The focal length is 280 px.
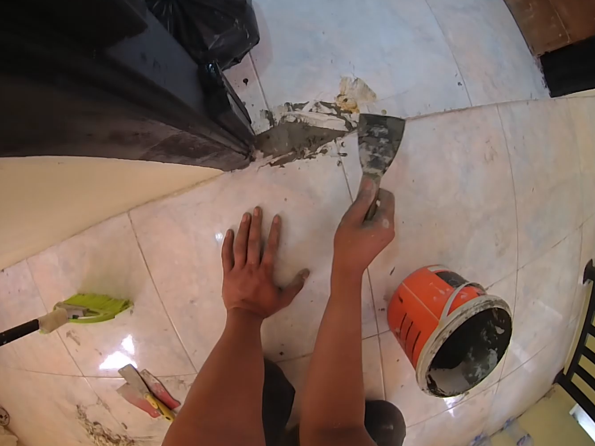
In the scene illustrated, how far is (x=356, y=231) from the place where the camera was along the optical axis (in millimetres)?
364

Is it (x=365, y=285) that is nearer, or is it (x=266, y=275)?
(x=266, y=275)

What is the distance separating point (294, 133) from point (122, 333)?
1.809 ft

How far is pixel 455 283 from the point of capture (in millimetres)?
400

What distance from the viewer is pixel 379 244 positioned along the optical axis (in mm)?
369

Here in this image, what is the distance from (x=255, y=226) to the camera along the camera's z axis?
0.447 meters

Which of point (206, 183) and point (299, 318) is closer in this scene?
point (206, 183)

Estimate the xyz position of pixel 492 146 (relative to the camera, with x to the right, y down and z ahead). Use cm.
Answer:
(41.6, -15.7, 45.7)

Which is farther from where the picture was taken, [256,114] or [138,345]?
[138,345]

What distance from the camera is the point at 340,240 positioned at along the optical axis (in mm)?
382

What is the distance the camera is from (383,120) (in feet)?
1.257

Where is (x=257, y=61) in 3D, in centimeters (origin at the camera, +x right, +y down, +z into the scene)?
(-6.0, -27.2, 40.2)

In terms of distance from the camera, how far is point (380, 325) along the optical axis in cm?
51.1

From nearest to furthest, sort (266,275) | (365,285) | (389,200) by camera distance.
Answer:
(389,200), (266,275), (365,285)

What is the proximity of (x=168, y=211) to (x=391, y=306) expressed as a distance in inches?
17.83

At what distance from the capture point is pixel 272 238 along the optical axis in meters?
0.450

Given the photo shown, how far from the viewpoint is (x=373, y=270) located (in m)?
0.490

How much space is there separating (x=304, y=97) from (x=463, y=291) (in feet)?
1.301

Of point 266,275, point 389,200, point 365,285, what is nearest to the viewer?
point 389,200

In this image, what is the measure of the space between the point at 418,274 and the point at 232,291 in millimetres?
341

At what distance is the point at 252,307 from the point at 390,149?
332mm

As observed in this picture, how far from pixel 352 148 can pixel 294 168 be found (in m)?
0.106

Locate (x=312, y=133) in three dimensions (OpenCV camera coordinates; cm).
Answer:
(2.7, -14.6, 43.2)
